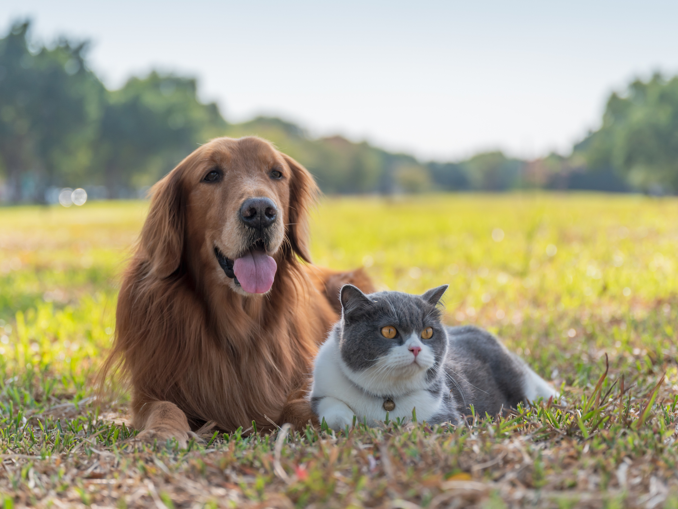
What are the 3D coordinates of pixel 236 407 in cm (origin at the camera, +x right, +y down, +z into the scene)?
(-56, 84, 313)

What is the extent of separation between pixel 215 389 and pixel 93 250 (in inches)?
410

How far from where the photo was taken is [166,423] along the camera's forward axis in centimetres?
272

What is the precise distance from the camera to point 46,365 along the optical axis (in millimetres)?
4419

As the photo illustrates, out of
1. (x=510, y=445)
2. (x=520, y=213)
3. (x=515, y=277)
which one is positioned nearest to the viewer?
(x=510, y=445)

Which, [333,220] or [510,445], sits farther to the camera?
[333,220]

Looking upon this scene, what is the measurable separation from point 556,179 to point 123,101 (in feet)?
155

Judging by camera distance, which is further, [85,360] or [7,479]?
[85,360]

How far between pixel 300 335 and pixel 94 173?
62128mm

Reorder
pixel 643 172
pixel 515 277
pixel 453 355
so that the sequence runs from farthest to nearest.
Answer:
pixel 643 172 > pixel 515 277 > pixel 453 355

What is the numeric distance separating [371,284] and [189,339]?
1.72 m

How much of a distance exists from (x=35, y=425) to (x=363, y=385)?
1.99m

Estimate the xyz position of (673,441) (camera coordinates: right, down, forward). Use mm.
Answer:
(1346, 751, 2277)

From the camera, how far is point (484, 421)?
2.55 meters

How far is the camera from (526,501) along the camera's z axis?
5.73ft

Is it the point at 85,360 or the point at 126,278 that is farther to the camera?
the point at 85,360

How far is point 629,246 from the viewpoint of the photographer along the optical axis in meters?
9.42

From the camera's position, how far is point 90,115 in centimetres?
4437

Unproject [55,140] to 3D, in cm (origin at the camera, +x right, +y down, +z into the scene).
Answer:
(-2103, -846, 4235)

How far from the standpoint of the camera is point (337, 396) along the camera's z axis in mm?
2762

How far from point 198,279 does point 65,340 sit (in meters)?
2.69

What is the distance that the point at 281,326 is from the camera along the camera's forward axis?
3.45 m

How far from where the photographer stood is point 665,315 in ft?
16.6
